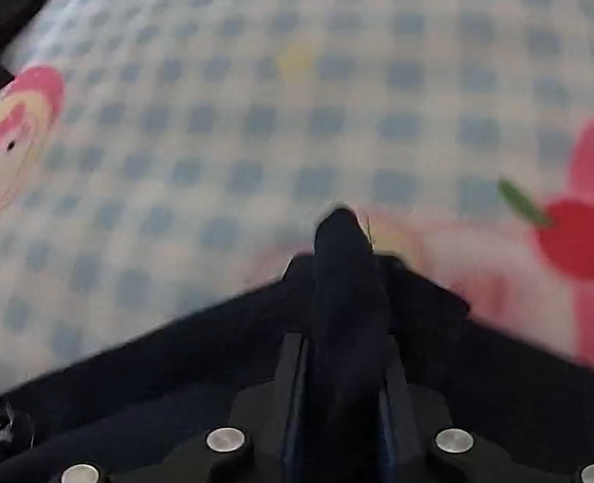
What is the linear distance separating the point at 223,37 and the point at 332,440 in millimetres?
208

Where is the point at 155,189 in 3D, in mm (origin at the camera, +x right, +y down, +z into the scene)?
(-62, -23, 202)

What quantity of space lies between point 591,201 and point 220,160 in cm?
14.7

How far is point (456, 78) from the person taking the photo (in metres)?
0.181

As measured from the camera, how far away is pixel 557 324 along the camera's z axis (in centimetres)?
13.3

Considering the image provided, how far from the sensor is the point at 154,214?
0.195 m

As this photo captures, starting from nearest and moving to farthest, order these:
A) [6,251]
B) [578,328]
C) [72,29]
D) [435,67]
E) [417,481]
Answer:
[417,481] → [578,328] → [435,67] → [6,251] → [72,29]

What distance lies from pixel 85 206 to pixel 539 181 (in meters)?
0.196

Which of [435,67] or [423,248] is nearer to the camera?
[423,248]

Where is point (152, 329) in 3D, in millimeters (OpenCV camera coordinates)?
(-53, 32, 168)

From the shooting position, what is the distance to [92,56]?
271 millimetres

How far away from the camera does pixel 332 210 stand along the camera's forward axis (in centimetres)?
16.8

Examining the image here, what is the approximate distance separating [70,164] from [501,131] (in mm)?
208

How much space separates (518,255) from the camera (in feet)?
0.473

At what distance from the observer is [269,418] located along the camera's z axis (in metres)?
0.085

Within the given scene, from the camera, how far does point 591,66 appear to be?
16.6 centimetres

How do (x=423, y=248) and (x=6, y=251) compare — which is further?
(x=6, y=251)

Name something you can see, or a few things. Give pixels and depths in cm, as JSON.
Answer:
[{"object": "navy garment", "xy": [353, 297], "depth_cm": 12.0}, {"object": "checked blanket", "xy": [338, 33], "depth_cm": 20.9}]
